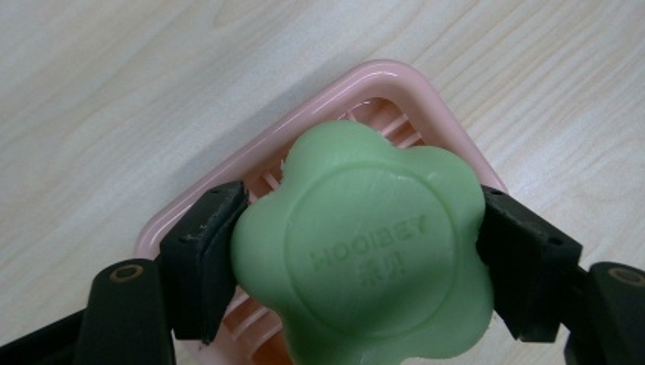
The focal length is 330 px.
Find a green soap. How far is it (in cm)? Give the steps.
Position in the image: (355, 257)
Edge pixels: (231, 243), (475, 243)
Size in pixels = 475 - 231 = 244 px
Real size ≈ 5.7 cm
Distance from the camera = focal length × real size / size in pixels = 330 × 5.7 / 244 = 7.7 cm
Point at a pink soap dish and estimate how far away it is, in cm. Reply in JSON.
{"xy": [384, 96], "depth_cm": 12.7}
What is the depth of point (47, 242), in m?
0.14
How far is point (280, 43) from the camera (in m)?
0.14
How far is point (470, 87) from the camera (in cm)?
14.9
